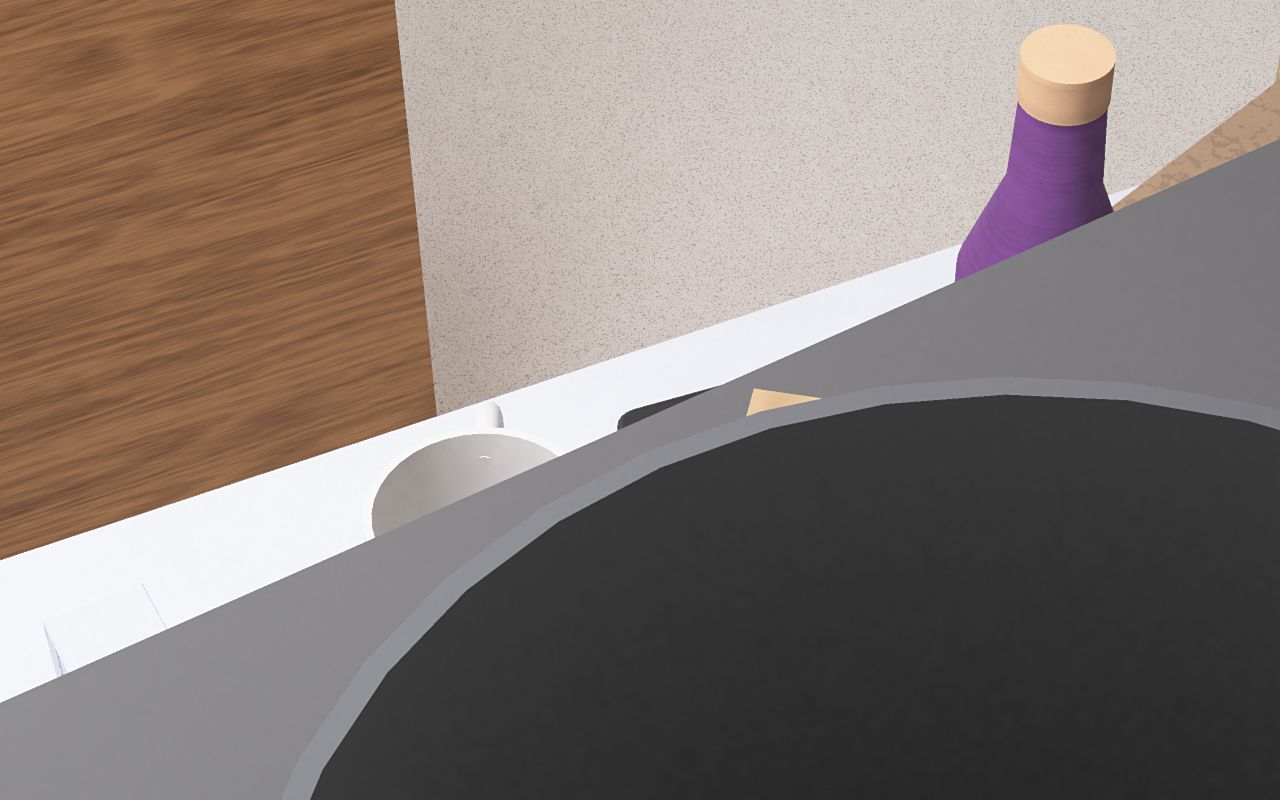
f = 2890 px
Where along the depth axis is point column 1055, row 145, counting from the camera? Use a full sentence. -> The camera is separated from point column 1055, row 145 by 0.920 m.
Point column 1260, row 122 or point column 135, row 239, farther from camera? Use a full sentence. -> Between point column 1260, row 122 and point column 135, row 239, the one lying at greater depth is point column 135, row 239.
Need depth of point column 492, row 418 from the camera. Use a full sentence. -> The scene depth at point column 492, row 418 is 1.026 m.
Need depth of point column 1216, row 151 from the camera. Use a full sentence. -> The camera sees point column 1216, row 151 at a depth of 1.086 m.
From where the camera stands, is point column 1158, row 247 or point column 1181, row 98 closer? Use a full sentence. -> For point column 1158, row 247 versus point column 1181, row 98, closer to the camera is point column 1158, row 247.
